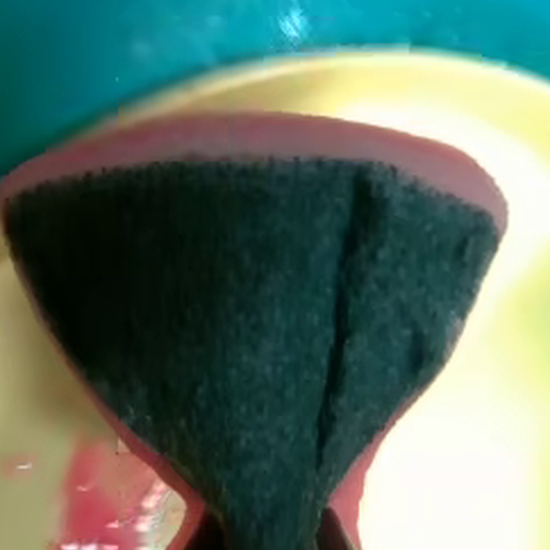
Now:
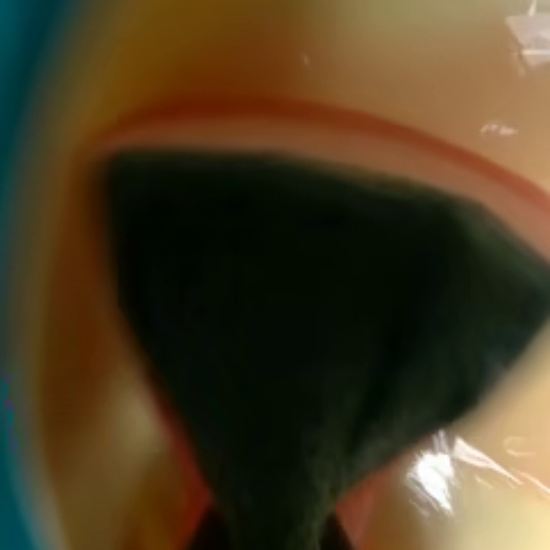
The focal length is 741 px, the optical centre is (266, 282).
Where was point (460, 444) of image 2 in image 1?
out of view
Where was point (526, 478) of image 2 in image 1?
out of view
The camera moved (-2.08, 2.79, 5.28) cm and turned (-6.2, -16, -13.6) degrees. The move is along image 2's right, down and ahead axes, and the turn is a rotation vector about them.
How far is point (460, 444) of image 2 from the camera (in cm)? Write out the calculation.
Same point in image 1: out of view, so can't triangulate
Depth by eye ≈ 11.3 cm
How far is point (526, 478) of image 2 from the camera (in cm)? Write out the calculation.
Same point in image 1: out of view, so can't triangulate
Depth by eye ≈ 11.4 cm
